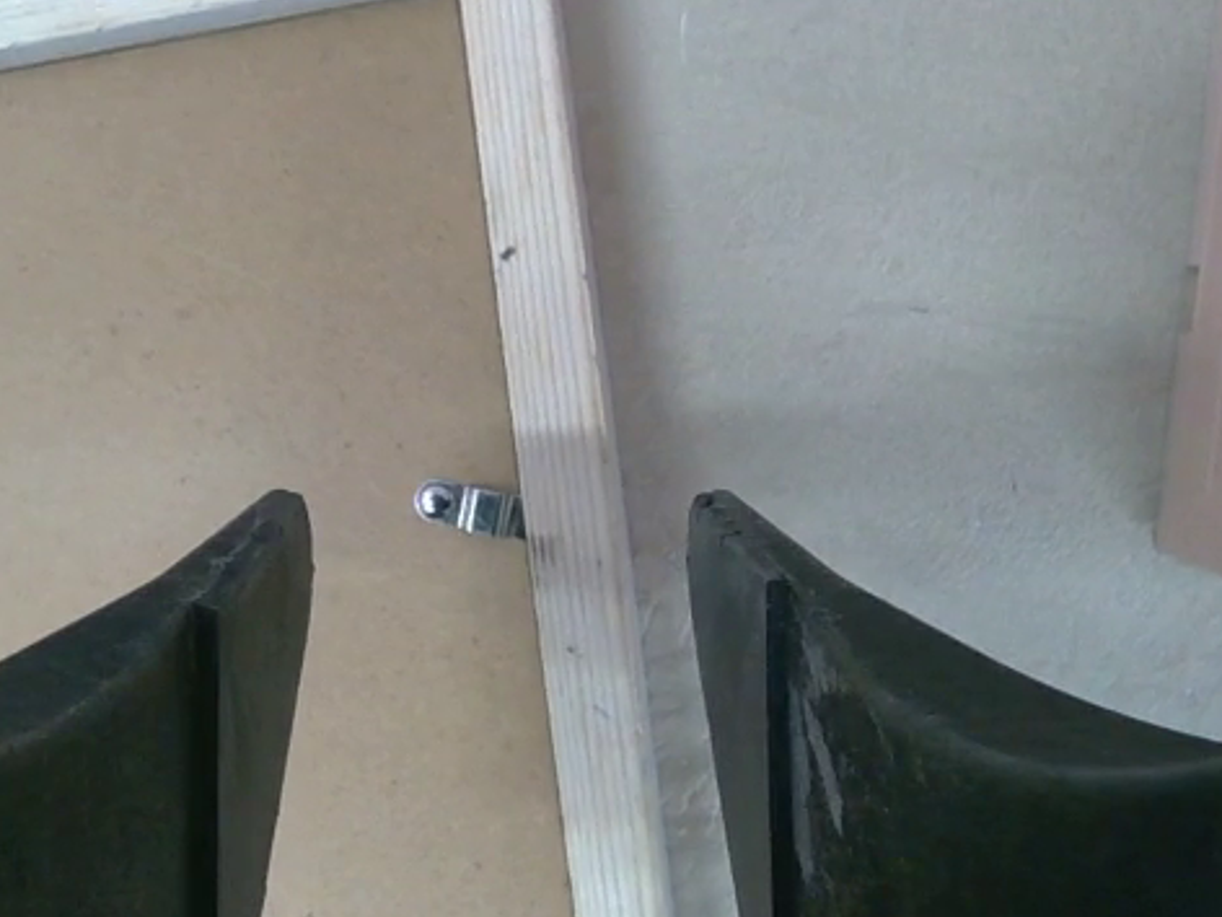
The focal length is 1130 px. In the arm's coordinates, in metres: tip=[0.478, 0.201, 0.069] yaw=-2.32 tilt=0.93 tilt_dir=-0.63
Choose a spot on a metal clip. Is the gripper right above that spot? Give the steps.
Metal clip: pixel (467, 509)
Where the gripper would land: (547, 492)
Offset right in the image ≈ -0.014 m
Offset up in the image ≈ -0.004 m
Image right, in the arm's axes = (cos(yaw), sin(yaw)) = (cos(-2.32), sin(-2.32)) = (-0.681, -0.732)
Image up, in the arm's axes = (-sin(yaw), cos(yaw)) = (0.732, -0.681)
Move = offset right · image right + offset up · image up = -0.014 · (-0.681, -0.732) + (-0.004) · (0.732, -0.681) = (0.007, 0.013) m
New position = tip + move = (0.478, 0.201) + (0.007, 0.013) = (0.485, 0.214) m
Distance to move = √(0.007² + 0.013²) = 0.015 m
Lined up (within 0.02 m)? 0.015 < 0.02, so yes
